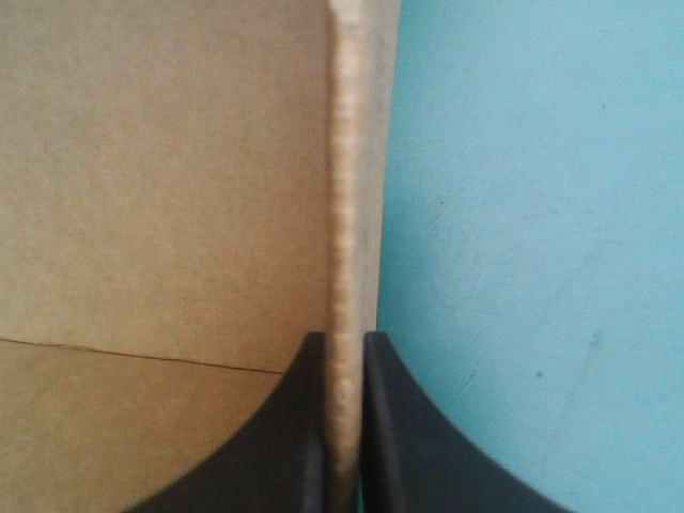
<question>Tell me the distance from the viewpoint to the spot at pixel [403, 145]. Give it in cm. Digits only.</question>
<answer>34.7</answer>
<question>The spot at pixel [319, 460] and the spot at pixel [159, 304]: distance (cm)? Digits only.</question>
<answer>12.5</answer>
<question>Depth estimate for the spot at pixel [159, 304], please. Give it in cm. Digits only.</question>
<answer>18.2</answer>
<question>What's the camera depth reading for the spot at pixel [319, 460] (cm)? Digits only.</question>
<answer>7.3</answer>
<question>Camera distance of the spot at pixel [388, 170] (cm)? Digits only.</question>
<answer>34.5</answer>
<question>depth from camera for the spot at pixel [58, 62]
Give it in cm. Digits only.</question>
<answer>16.2</answer>
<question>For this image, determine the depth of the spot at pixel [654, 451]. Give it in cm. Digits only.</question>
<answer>29.1</answer>
